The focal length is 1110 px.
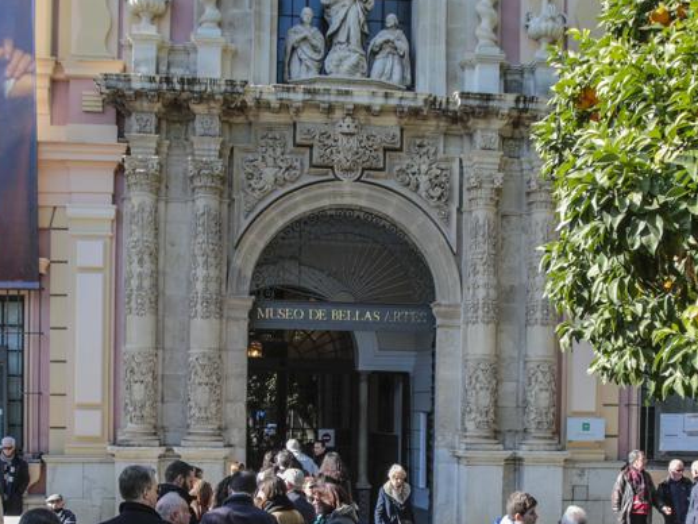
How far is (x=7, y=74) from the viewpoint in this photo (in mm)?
14322

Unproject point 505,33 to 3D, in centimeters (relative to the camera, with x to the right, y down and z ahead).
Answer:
(220, -320, 1553)

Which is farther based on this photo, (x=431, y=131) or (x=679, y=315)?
(x=431, y=131)

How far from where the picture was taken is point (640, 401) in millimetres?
15548

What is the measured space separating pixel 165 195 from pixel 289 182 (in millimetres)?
1655

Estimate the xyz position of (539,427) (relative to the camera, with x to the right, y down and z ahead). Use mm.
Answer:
(2583, 2239, 14979)

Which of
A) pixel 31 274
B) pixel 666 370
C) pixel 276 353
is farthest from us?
pixel 276 353

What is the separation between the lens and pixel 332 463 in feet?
34.9

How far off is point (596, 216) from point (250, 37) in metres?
8.95

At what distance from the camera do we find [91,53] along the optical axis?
14.7m

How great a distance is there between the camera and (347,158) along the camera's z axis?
1499cm

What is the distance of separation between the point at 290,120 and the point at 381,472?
20.3ft

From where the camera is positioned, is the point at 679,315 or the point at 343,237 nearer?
the point at 679,315

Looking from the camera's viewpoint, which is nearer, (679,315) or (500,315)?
(679,315)

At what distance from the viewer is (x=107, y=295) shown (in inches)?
576

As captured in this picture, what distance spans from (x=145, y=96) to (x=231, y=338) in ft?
11.0

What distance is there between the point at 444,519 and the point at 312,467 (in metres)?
2.55

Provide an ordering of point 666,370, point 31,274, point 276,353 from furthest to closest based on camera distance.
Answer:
point 276,353 > point 31,274 > point 666,370

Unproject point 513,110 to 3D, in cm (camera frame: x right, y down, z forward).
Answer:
(223, -205, 1498)

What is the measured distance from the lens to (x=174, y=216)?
48.7ft

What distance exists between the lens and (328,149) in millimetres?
14994

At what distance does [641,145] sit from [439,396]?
886cm

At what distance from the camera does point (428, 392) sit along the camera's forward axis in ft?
53.8
